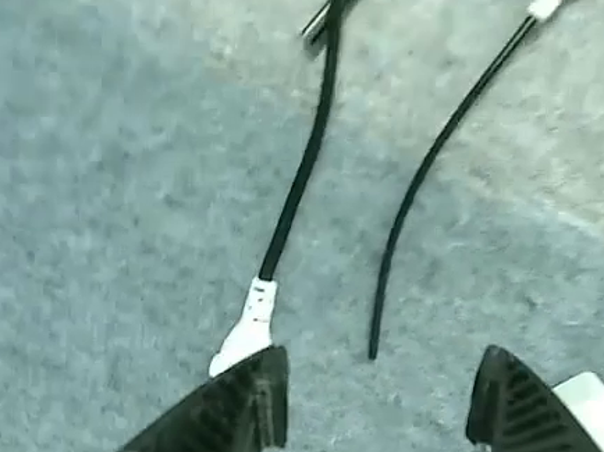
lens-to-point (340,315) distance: 236 millimetres
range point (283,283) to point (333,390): 48 millimetres
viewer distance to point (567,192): 219 millimetres
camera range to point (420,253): 228 millimetres
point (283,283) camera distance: 236 millimetres
